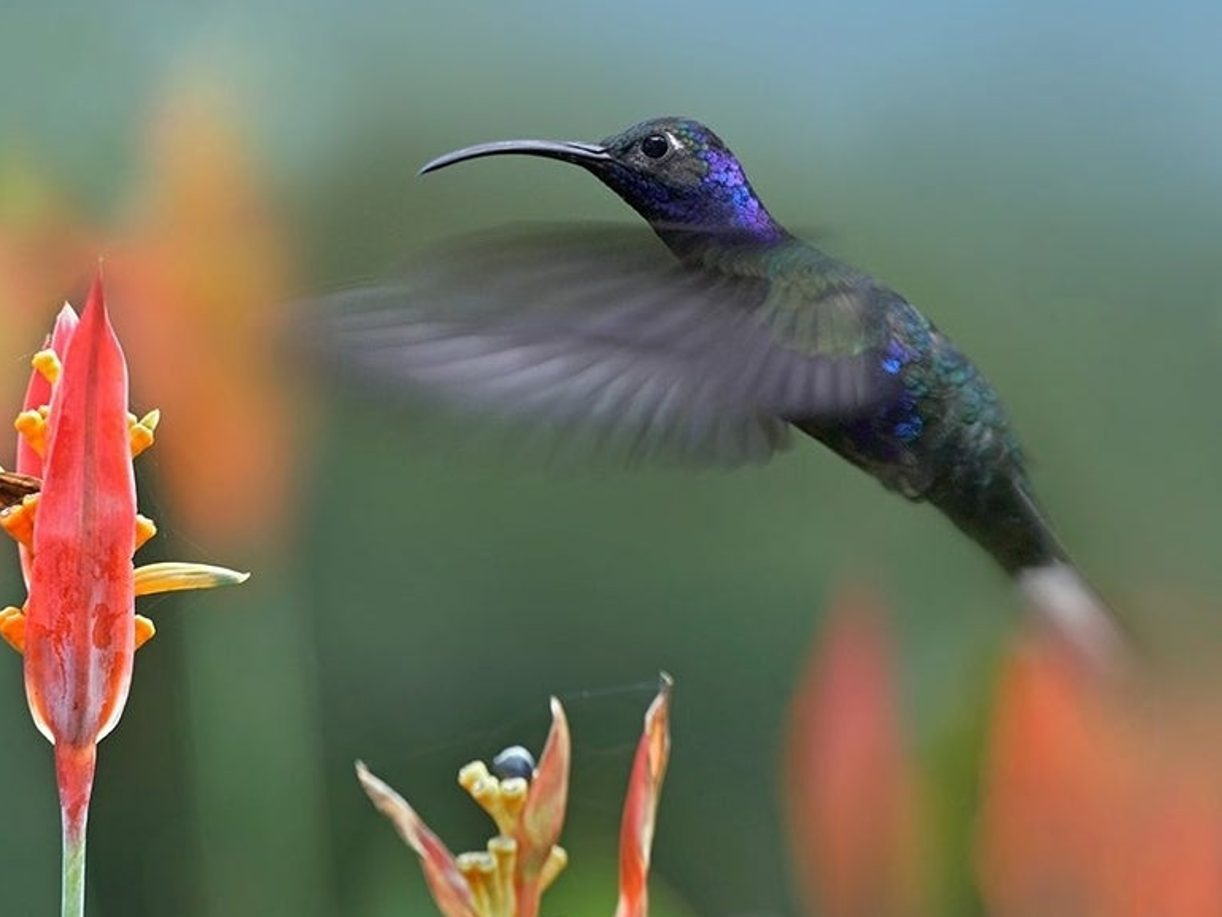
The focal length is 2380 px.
hey which is further back, the heliconia flower at 70,541 or point 598,626 point 598,626
How far does the hummingbird at 712,345 sit from the heliconia flower at 70,541? 11.7 centimeters
What distance is the hummingbird at 712,345 from the camera at? 41.1 centimeters
Check whether the distance from the camera to point 1027,92 exceeds 20 centimeters. yep
